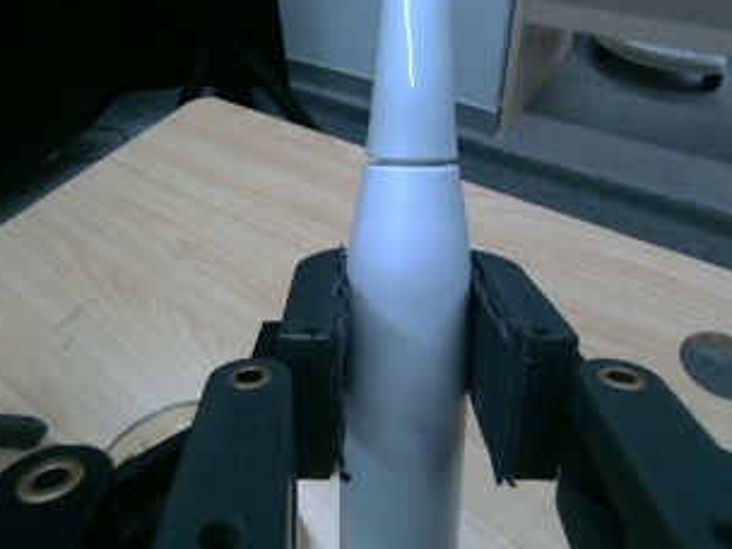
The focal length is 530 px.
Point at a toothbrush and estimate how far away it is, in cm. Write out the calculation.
Position in the image: (408, 270)
Endpoints: (347, 258), (470, 262)
Apparent size = √((470 - 347)² + (262 - 258)²) = 123 px
Physical size ≈ 2.1 cm
Depth = focal length · physical size / apparent size = 530 · 2.1 / 123 = 9.0 cm
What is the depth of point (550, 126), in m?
1.46
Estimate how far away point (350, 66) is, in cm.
161.7
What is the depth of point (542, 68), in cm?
153.3
